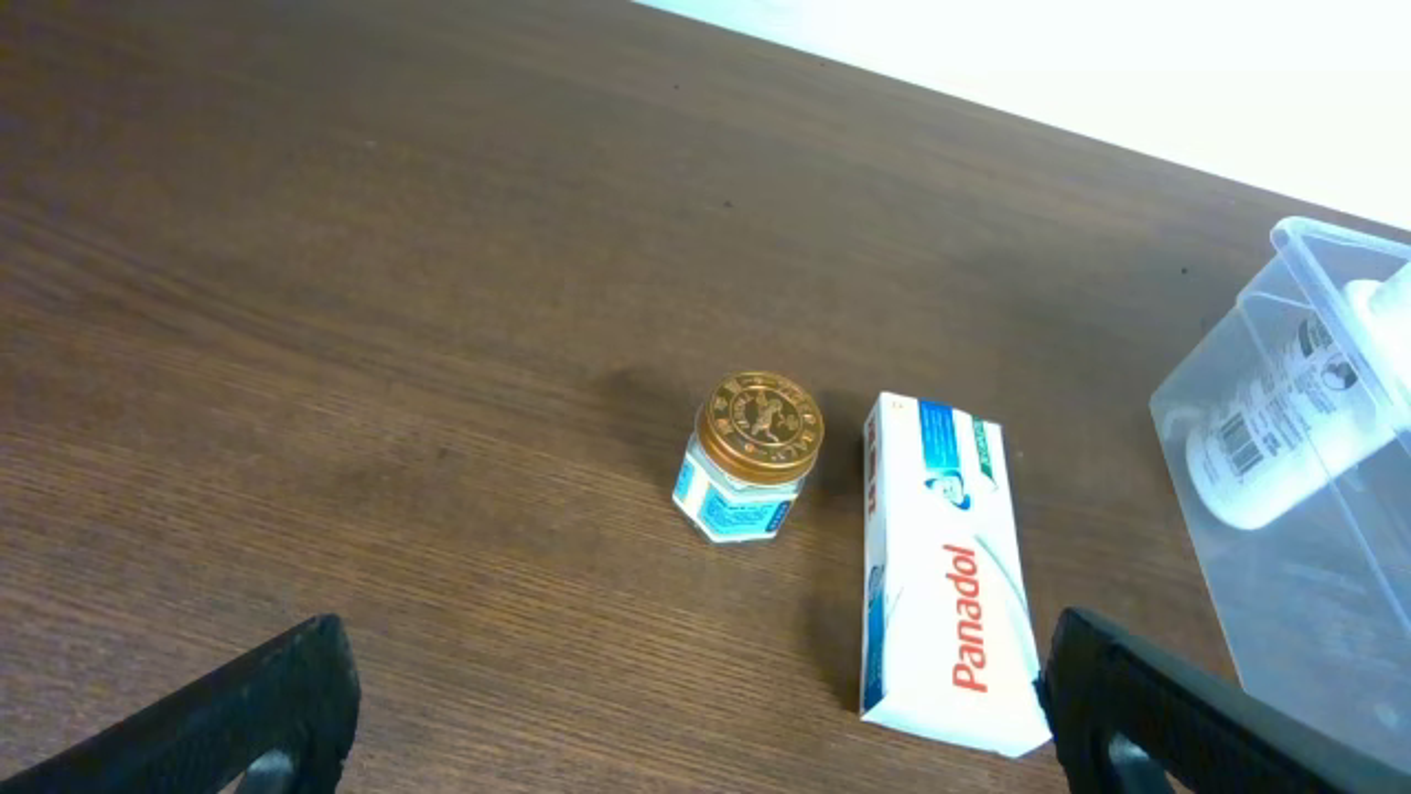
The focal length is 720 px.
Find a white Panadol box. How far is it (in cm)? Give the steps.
Location: (949, 636)
Edges: (867, 574), (1019, 574)
Span in pixels = 1019 - 867 = 152 px
Physical span ≈ 5.0 cm
Distance = focal length · physical span / span in pixels = 720 · 5.0 / 152 = 23.7 cm
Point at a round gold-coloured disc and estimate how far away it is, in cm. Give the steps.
Location: (761, 420)
Edges: (718, 385), (806, 473)
Span in pixels = √((806 - 718)² + (473 - 385)²) = 124 px
Physical span ≈ 3.9 cm
Distance = focal length · physical span / span in pixels = 720 · 3.9 / 124 = 22.6 cm
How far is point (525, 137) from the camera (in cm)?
39.7
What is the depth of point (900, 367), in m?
0.335
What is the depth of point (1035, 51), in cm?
53.4
